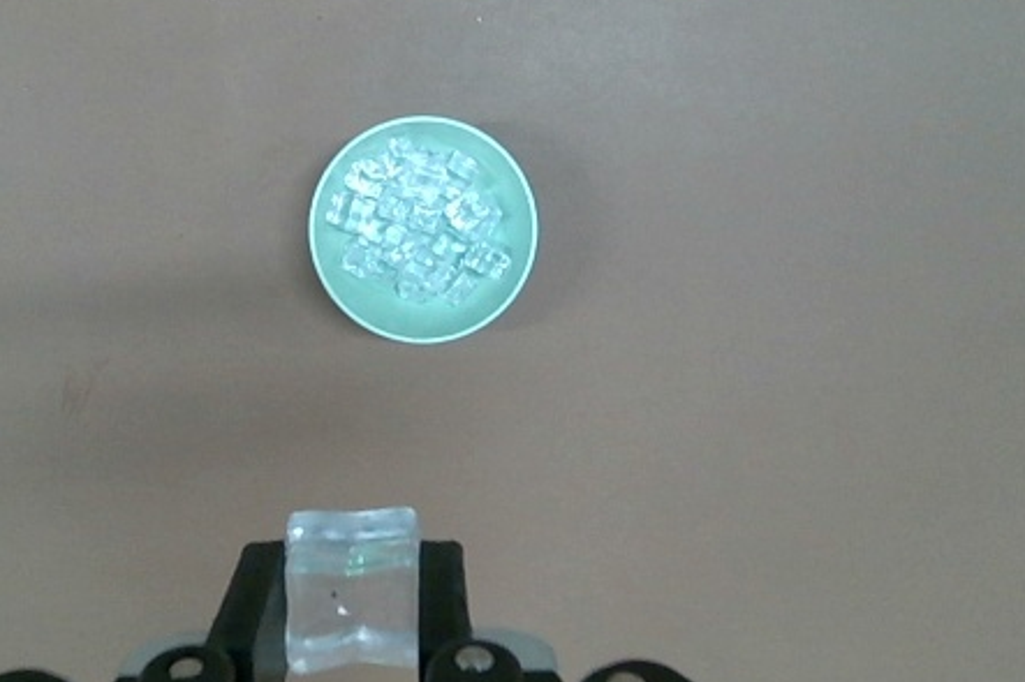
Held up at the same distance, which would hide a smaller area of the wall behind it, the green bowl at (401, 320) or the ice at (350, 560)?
the ice

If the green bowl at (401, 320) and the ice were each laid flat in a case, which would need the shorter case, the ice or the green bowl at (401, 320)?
the ice

